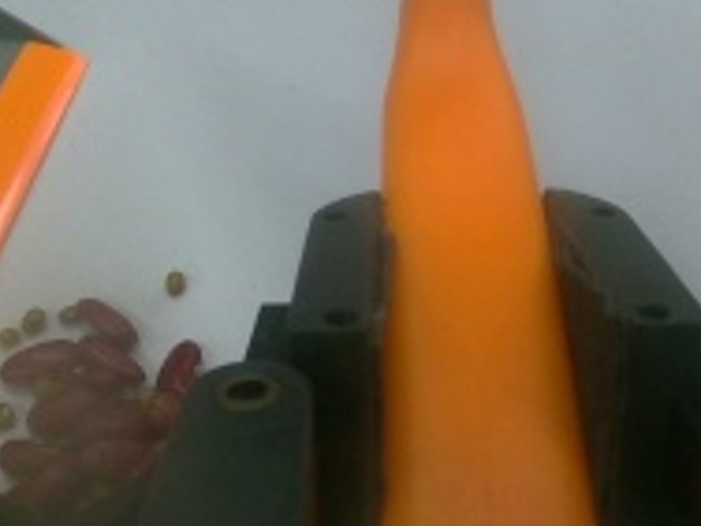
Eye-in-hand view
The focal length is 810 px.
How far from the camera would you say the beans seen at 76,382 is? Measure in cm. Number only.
16.9
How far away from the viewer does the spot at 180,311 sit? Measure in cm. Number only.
18.1
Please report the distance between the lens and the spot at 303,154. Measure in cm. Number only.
20.7
